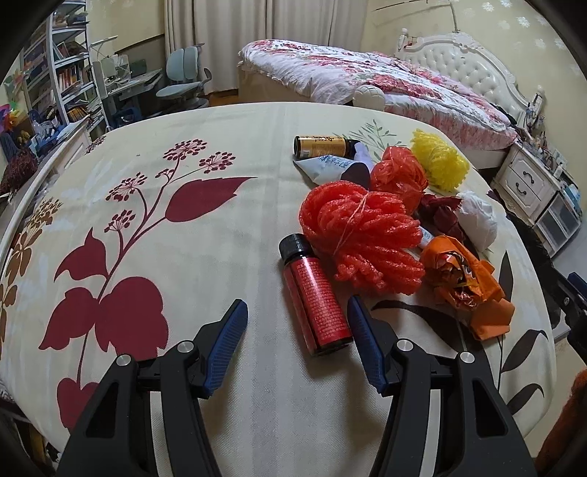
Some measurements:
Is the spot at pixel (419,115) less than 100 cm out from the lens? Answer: Yes.
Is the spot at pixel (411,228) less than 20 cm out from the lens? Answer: Yes.
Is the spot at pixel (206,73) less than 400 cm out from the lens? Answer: Yes.
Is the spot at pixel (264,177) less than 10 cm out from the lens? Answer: No.
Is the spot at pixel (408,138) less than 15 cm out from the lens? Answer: No.
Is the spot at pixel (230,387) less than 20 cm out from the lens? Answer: Yes.
